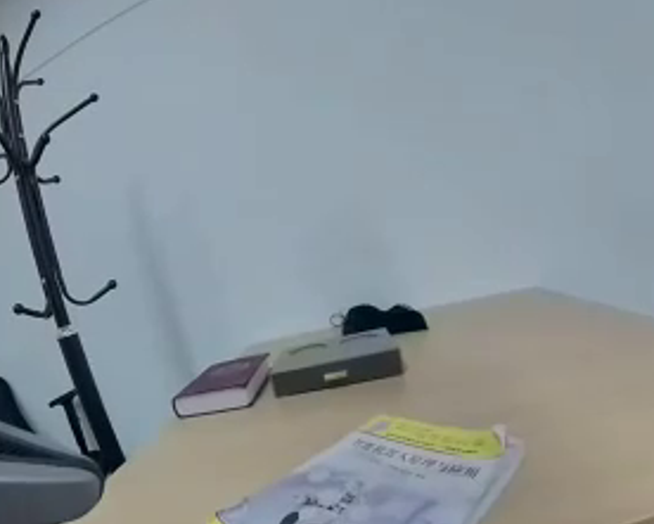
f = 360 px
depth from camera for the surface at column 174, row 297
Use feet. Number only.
4.0
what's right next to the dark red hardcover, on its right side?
a dark grey box with a handle
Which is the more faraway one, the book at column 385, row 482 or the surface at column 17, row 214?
surface at column 17, row 214
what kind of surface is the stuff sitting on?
a light wood-coloured table
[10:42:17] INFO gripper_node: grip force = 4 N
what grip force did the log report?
the log reported a grip force of 4 N.
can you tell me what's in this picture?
a pale table by a plain wall with a couple of books, a dark box and a black item on it, plus a black coat rack standing on the left.
